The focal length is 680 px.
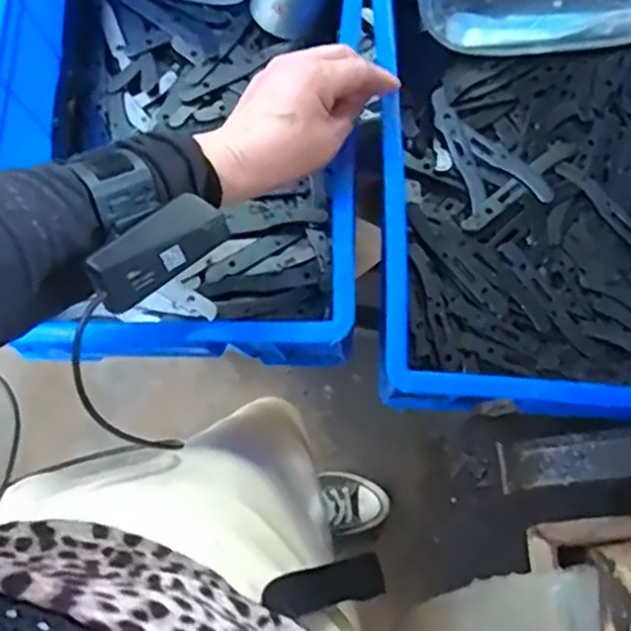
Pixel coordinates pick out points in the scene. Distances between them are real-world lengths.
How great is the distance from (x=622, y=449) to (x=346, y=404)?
72.4 centimetres

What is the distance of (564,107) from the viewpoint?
0.584 meters

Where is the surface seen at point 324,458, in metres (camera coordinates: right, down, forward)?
(0.017, 0.256, 1.225)

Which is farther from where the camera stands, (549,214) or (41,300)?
(549,214)

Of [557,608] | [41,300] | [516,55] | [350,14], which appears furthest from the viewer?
[516,55]

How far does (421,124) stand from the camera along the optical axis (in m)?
0.590

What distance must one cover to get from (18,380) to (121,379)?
170mm

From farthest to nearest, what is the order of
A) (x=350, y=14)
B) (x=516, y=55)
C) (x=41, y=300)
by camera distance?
(x=516, y=55), (x=350, y=14), (x=41, y=300)

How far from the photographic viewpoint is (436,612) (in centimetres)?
54.0

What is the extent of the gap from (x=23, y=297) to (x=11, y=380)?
0.924 m

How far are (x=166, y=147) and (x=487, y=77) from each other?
1.115ft

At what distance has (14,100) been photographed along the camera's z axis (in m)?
0.530

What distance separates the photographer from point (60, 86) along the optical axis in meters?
0.613

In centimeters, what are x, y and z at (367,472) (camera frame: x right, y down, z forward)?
(9.2, 27.5, 119.6)

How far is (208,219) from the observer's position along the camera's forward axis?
0.349 metres

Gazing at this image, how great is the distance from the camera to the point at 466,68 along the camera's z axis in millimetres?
595

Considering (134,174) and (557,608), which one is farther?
(557,608)

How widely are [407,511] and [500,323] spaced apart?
0.708 meters

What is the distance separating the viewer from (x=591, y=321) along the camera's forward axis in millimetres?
561

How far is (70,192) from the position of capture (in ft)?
1.117

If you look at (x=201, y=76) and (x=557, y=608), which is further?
(x=201, y=76)

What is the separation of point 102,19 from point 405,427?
80.5 cm

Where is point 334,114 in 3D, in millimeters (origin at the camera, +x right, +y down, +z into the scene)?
(12, -130, 431)
